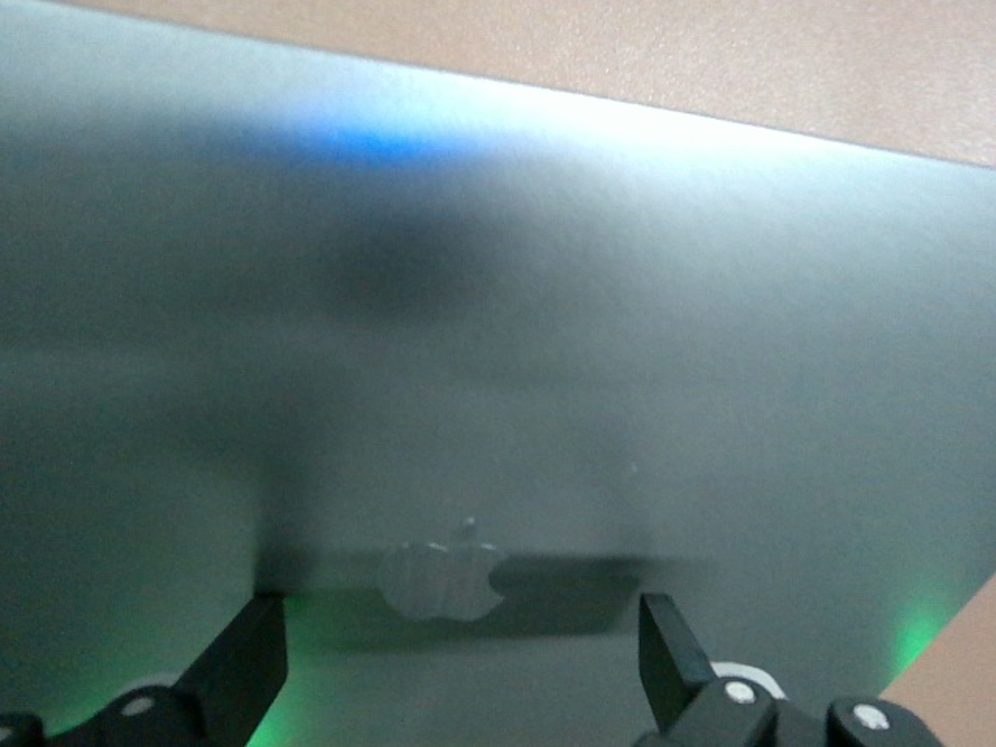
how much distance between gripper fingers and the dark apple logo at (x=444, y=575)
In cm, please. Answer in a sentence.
From the end effector fingertips to the dark apple logo at (x=444, y=575) it is 1.1 centimetres.

